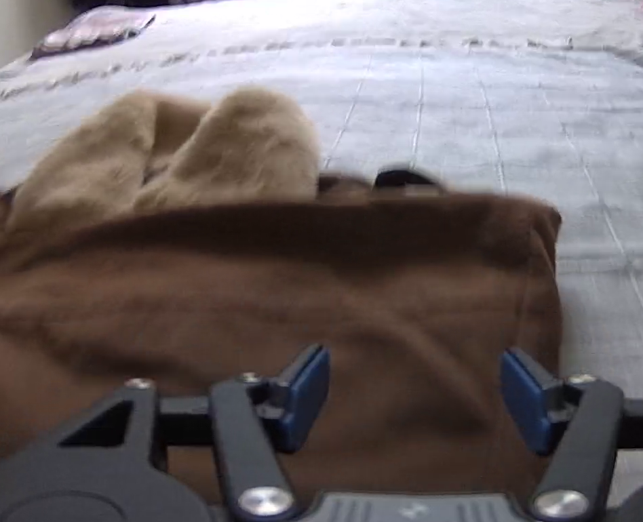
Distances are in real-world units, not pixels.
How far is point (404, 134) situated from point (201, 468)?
362mm

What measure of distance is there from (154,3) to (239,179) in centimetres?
235.1

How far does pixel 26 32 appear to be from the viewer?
1.821 metres

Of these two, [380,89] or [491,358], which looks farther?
[380,89]

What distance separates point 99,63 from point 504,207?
0.974m

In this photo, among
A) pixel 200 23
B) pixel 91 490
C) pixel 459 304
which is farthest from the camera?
pixel 200 23

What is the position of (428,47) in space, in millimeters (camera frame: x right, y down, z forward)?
(157, -334, 723)

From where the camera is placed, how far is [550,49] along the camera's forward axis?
686 mm

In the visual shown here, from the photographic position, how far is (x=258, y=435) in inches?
3.13

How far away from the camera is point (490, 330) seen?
21.4 cm

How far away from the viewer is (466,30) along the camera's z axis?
797mm

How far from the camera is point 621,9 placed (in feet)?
3.294

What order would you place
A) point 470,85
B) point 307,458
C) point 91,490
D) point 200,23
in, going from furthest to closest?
point 200,23 > point 470,85 > point 307,458 > point 91,490

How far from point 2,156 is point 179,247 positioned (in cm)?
46.9

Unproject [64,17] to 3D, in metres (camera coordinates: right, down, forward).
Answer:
(-1.318, -1.147, 2.045)

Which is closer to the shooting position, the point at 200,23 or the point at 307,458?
the point at 307,458

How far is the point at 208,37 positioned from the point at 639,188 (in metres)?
0.889

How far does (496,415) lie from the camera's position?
18.7 centimetres

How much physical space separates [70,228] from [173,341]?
0.512 ft

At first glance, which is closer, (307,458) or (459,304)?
(307,458)

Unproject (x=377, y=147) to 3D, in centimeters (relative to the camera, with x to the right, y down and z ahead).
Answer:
(4.8, -10.0, 43.6)

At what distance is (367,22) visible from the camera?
2.985 ft

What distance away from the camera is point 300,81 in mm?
624
